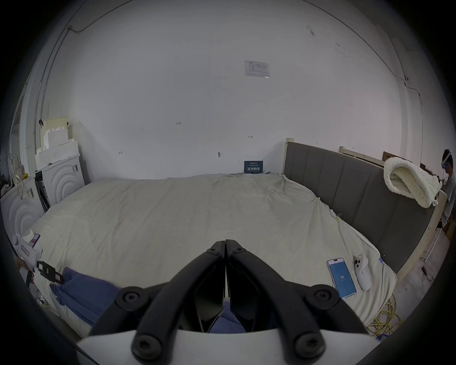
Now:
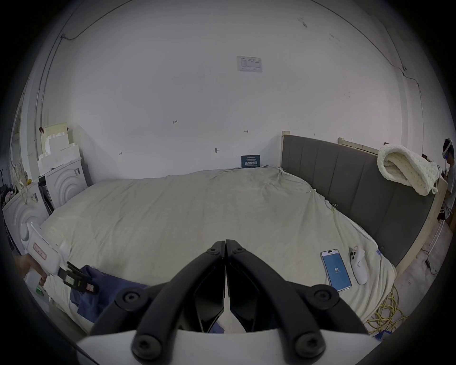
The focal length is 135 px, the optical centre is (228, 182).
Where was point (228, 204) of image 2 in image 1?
[233, 211]
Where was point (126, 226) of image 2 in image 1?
[126, 230]
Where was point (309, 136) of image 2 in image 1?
[312, 144]
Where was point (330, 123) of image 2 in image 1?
[333, 132]
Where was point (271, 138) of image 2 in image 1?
[275, 144]
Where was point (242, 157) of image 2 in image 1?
[245, 162]
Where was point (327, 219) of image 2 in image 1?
[331, 228]
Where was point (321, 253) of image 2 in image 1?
[327, 262]
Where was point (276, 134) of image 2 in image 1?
[280, 141]
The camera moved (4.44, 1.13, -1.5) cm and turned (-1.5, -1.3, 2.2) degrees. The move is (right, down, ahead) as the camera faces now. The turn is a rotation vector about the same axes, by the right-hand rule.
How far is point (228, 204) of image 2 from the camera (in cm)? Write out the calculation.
Same point in image 1: (233, 211)
Lens distortion: small
Without the rotation = (233, 211) rotated by (1.5, 1.3, -2.2) degrees = (237, 207)
Disparity in x = 237 − 228 = 9 px, too small to triangulate
Depth by eye ≈ 64.3 cm
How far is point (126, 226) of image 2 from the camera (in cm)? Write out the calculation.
Same point in image 1: (126, 230)
Lens distortion: too large to triangulate
Depth by eye ≈ 47.9 cm
